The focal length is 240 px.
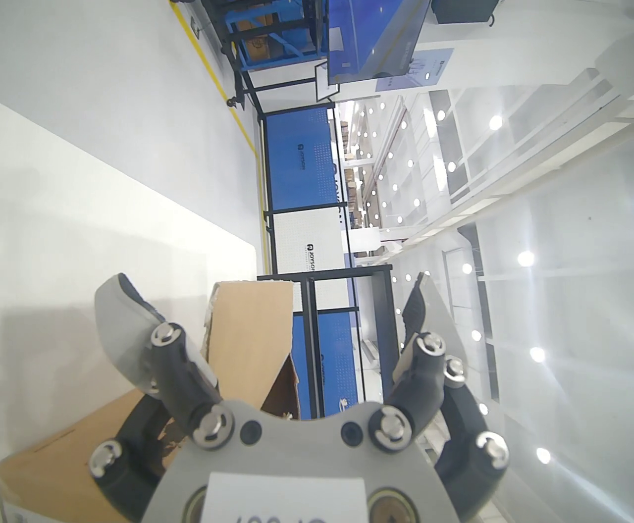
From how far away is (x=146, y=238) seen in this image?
30.6 cm

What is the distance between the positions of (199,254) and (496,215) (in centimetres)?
615.8

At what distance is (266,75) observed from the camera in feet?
9.72

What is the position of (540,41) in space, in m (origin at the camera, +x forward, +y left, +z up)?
(2.414, -2.857, 2.696)

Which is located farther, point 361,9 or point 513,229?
point 513,229

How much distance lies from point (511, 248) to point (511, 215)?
0.67 meters

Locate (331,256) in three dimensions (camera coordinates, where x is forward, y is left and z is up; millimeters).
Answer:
(3145, -380, 119)

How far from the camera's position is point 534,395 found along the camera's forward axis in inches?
142.56

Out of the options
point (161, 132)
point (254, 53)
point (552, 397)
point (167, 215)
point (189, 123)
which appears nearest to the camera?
point (167, 215)

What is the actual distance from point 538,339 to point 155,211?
221.91 inches

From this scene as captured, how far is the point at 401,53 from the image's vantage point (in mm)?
2121

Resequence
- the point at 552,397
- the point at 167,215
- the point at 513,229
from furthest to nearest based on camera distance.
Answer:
1. the point at 513,229
2. the point at 552,397
3. the point at 167,215

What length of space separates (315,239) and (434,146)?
352.3 centimetres

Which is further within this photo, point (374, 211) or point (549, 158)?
point (374, 211)

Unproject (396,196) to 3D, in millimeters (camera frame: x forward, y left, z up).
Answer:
(5505, -2180, 1624)

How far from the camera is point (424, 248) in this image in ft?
19.35

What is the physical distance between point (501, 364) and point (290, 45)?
19.551 feet

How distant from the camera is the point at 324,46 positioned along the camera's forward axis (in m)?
2.26

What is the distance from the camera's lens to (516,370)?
13.139 ft

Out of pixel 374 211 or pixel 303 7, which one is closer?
pixel 303 7

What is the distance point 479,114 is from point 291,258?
14.160 ft

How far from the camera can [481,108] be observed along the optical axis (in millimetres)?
3955

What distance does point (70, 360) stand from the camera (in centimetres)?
19.7
